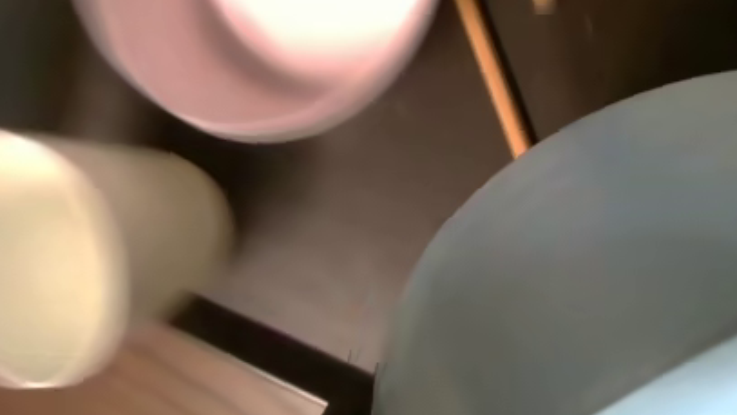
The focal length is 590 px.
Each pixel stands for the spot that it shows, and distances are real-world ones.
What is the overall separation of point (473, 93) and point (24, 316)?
0.167 meters

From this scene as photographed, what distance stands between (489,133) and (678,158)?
139 mm

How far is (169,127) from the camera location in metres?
0.245

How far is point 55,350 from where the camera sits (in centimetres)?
17.6

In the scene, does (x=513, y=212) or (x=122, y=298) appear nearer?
(x=513, y=212)

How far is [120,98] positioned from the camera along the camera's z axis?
250mm

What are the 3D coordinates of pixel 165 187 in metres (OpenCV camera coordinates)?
(-0.070, -0.007, 0.204)

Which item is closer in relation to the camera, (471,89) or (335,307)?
(471,89)

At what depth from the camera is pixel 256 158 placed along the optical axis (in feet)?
0.776

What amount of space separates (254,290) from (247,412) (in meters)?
0.057

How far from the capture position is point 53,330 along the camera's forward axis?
0.583ft

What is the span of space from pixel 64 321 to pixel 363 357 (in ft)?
0.363

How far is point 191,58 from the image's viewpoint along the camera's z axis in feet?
0.666

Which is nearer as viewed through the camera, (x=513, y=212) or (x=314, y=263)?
(x=513, y=212)

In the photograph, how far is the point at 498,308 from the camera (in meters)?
0.072

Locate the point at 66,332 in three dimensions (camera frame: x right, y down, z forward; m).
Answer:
(-0.091, 0.038, 0.175)

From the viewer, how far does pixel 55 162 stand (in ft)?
0.543
